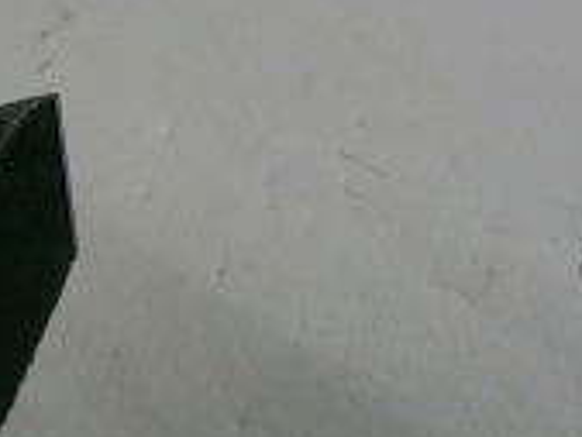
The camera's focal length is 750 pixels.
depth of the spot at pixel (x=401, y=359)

about 154mm

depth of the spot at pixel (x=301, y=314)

about 160mm

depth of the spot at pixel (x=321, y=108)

about 193mm

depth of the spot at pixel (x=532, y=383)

about 152mm

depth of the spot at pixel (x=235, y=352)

about 154mm

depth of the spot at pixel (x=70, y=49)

about 203mm

